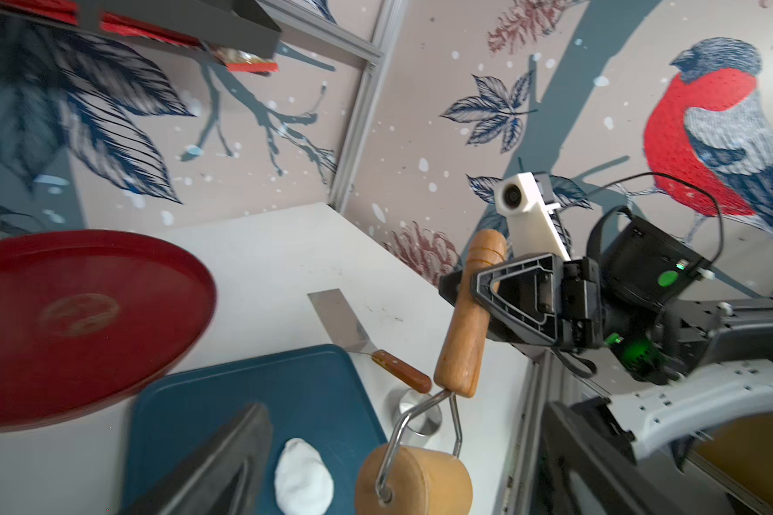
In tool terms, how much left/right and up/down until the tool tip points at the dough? left 11.7 centimeters / down 27.8 centimeters
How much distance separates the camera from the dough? 33.1 centimeters
